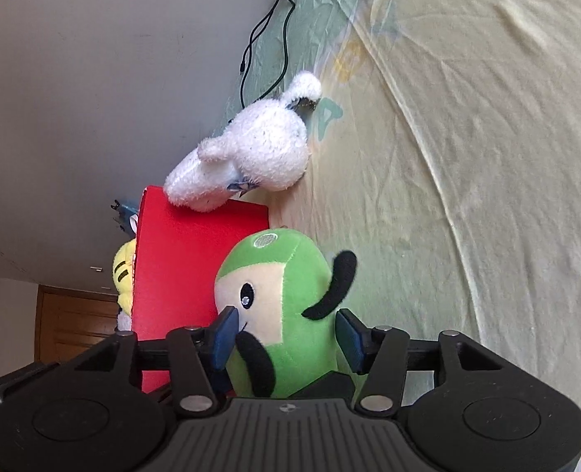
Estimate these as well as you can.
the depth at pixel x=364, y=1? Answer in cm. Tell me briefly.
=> Roughly 19.8 centimeters from the viewpoint.
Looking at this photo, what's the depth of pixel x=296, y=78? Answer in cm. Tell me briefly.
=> I'd estimate 24.2 centimeters.
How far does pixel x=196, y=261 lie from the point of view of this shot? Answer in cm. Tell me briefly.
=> Pixel x=196, y=261 sits about 27.0 centimeters away.
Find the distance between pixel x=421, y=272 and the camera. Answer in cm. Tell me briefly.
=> The camera is 13.7 centimeters from pixel x=421, y=272.
